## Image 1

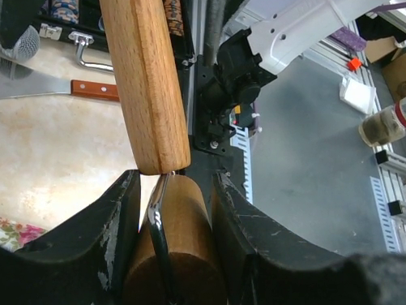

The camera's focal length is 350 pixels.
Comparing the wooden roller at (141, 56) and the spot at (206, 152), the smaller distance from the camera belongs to the wooden roller at (141, 56).
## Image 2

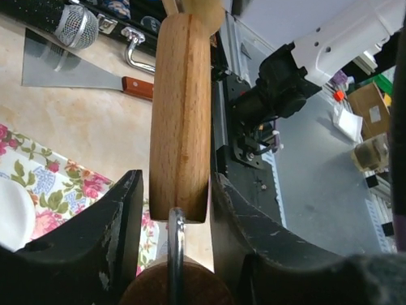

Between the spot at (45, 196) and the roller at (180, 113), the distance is 23.7cm.
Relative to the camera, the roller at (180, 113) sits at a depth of 13.4cm.
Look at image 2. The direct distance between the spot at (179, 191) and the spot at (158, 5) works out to 54.0cm.
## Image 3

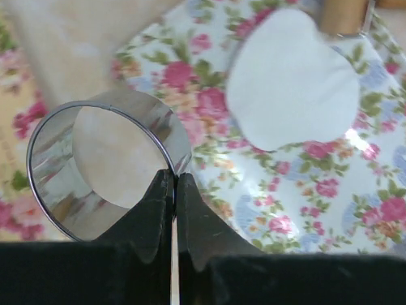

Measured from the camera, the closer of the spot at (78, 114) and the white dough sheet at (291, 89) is the spot at (78, 114).
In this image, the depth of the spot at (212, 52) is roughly 30.9cm.
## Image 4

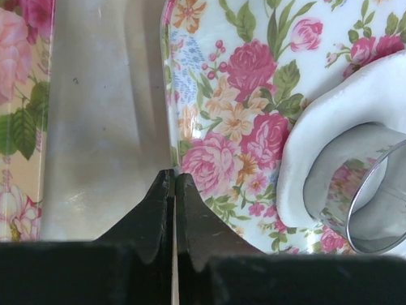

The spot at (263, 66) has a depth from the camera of 16.3cm.
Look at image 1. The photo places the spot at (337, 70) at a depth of 93.8cm.
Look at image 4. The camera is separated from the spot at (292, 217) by 20.7cm.
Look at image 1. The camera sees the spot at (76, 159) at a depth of 44.6cm.
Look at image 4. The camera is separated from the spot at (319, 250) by 23.8cm.
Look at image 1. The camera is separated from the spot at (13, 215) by 37.9cm.
